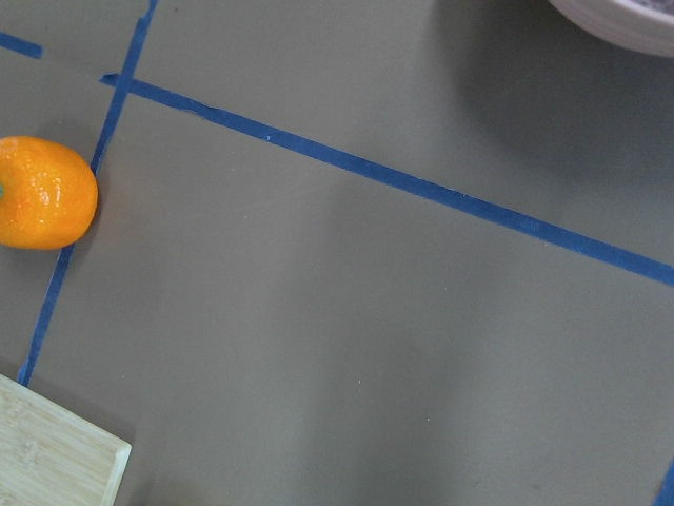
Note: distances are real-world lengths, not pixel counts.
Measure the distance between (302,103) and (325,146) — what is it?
3.1cm

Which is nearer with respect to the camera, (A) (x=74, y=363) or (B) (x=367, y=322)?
(B) (x=367, y=322)

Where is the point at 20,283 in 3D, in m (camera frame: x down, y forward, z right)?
(0.023, 0.357, -0.233)

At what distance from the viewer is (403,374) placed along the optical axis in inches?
11.67

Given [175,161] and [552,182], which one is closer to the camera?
[552,182]

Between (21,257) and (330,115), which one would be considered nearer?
(330,115)

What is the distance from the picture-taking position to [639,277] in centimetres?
26.8

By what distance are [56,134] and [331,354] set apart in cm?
25.1

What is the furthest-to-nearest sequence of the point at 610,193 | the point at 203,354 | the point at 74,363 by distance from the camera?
the point at 74,363 → the point at 203,354 → the point at 610,193

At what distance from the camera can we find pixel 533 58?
279mm

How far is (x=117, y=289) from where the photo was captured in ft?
1.113

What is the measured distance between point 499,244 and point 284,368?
0.154 metres

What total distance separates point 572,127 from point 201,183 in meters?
0.230

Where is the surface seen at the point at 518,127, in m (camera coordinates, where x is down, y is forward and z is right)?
(-0.072, 0.281, 0.104)

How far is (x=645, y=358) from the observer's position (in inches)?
10.54

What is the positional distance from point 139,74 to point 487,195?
245 millimetres

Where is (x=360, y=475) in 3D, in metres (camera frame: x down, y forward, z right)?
(0.140, 0.303, 0.014)

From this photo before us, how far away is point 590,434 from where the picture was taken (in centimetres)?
27.4

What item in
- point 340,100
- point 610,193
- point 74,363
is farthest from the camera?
point 74,363

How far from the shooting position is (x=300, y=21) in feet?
1.013

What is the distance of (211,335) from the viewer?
0.324m

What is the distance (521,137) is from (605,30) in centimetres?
7.7

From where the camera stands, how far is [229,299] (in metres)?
0.321
